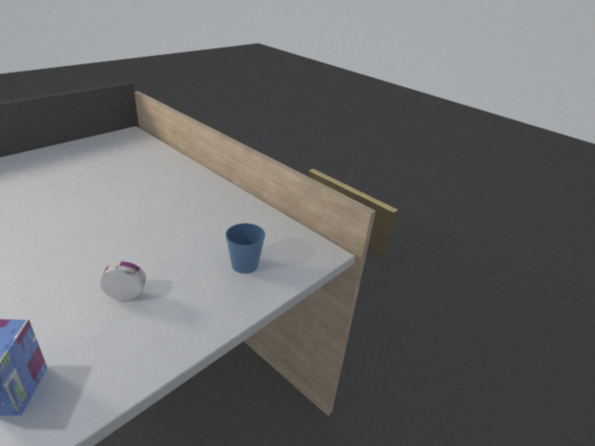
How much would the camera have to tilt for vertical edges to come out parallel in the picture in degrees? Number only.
34
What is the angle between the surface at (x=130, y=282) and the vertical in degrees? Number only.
0
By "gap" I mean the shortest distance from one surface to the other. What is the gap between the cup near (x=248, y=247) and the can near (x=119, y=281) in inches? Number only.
7.3
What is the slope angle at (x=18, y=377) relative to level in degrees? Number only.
90
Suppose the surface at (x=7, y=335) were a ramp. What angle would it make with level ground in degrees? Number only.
0
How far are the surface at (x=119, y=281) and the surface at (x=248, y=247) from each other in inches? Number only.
10.7
